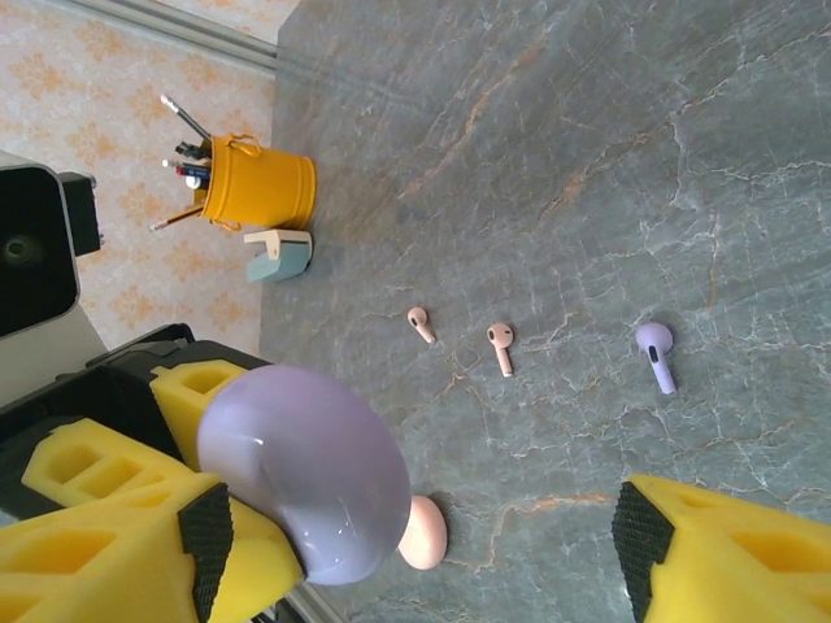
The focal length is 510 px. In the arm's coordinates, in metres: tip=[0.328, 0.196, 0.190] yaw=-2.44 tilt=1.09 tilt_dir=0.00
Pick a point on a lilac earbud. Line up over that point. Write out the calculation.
Lilac earbud: pixel (653, 338)
Where the gripper would land: (805, 439)
Offset right in the image ≈ -0.050 m
Offset up in the image ≈ 0.041 m
Image right, in the arm's axes = (cos(yaw), sin(yaw)) = (cos(-2.44), sin(-2.44)) = (-0.764, -0.645)
Image up, in the arm's axes = (-sin(yaw), cos(yaw)) = (0.645, -0.764)
Move = offset right × image right + offset up × image up = -0.050 × (-0.764, -0.645) + 0.041 × (0.645, -0.764) = (0.065, 0.001) m
Target = tip + move = (0.328, 0.196) + (0.065, 0.001) = (0.393, 0.197) m
Length of the move = √(0.065² + 0.001²) = 0.065 m
Lined up to begin with (within 0.02 m)? 0.065 ≥ 0.02, so no
